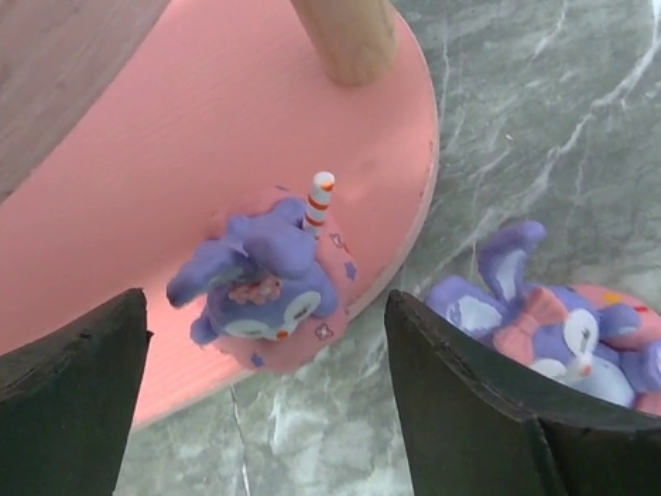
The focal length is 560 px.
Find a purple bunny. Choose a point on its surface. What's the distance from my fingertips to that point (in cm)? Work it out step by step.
Where the fingertips would meet: pixel (265, 306), depth ≈ 14.9 cm
Purple bunny: pixel (260, 276), depth ≈ 16.1 cm
Ahead = object depth − fingertip depth = 16.1 − 14.9 = 1.2 cm
Right of the fingertips ≈ -0.2 cm
Down from the fingertips ≈ -0.7 cm
Straight-line distance = √(ahead² + right² + down²) = √(1.2² + (-0.2)² + (-0.7)²) = 1.4 cm
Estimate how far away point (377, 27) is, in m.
0.186
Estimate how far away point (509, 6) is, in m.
0.231
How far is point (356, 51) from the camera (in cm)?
19.2
